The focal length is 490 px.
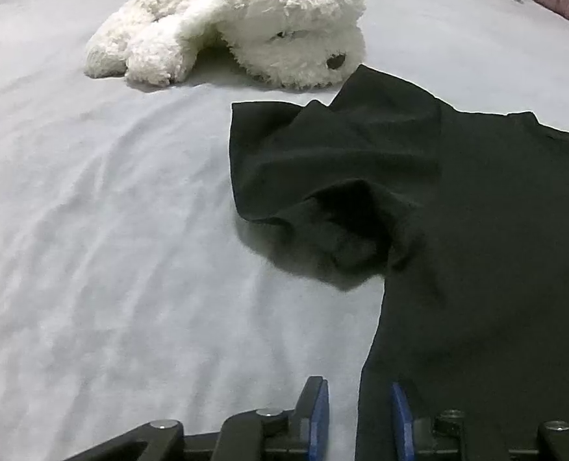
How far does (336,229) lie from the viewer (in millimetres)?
218

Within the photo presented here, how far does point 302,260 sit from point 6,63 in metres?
0.508

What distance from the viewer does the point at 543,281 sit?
7.39 inches

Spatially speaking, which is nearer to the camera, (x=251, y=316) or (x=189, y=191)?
(x=251, y=316)

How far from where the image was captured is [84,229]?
0.793ft

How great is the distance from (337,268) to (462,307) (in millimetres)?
62

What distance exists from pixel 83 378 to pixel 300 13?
31.6 centimetres

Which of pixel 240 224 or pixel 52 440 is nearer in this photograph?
pixel 52 440

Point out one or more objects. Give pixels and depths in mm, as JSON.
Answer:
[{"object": "grey bed", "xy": [31, 216], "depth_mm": 251}]

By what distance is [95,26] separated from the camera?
598mm

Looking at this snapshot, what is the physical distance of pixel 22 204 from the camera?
26.1cm

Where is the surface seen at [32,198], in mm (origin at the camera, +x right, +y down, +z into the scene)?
(-155, -22, 266)

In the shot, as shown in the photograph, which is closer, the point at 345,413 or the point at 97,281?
the point at 345,413

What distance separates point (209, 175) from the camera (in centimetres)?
28.3

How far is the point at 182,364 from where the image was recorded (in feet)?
0.577

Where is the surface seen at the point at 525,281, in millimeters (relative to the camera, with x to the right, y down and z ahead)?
(103, 21, 188)

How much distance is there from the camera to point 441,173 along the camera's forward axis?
244mm

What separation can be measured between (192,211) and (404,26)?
499 millimetres
